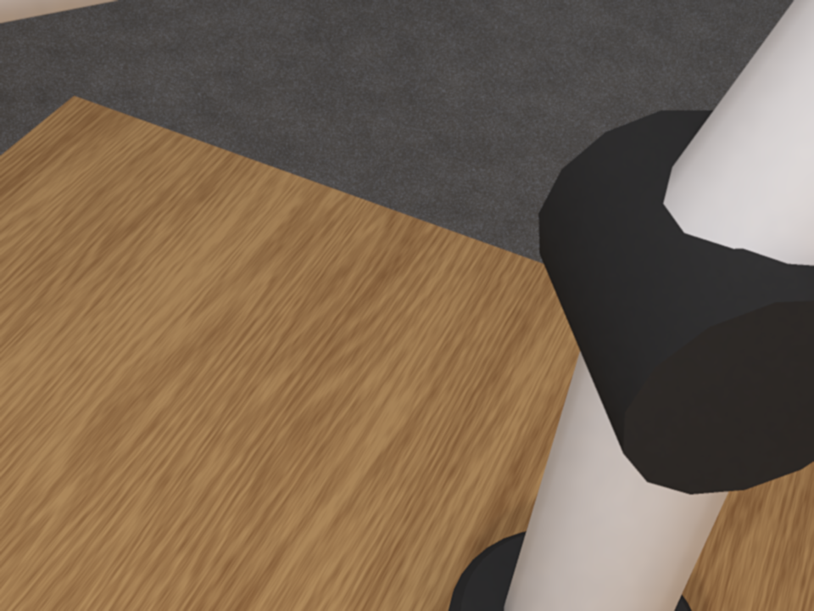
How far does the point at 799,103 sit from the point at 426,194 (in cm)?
145.7

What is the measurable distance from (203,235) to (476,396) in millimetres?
166

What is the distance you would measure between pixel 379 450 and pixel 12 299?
0.616 ft

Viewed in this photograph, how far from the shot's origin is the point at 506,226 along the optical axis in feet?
5.585

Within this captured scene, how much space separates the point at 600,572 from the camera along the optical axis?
377mm

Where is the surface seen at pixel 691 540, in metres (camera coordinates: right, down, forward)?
(0.084, 0.070, 0.370)

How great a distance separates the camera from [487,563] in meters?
0.457

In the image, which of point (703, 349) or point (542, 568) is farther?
point (542, 568)

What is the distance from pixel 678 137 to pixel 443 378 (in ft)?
0.863

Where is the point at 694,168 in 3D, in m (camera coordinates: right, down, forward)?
(0.071, -0.034, 0.306)

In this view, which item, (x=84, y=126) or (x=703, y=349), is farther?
(x=84, y=126)

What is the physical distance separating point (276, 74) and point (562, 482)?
1611 millimetres

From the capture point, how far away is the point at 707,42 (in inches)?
84.44

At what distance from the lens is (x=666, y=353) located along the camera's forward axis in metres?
0.290

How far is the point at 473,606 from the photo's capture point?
443 millimetres

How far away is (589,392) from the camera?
347 millimetres

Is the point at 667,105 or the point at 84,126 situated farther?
the point at 667,105

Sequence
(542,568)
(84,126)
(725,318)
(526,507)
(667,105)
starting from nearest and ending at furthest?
(725,318) → (542,568) → (526,507) → (84,126) → (667,105)

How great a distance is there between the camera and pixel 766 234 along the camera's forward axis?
29.3 cm

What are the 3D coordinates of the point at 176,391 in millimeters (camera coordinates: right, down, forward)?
(-101, 38, 549)

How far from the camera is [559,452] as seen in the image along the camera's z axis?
0.374 meters

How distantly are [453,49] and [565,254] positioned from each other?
1.738 m

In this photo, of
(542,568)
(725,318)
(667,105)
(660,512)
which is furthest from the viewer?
(667,105)
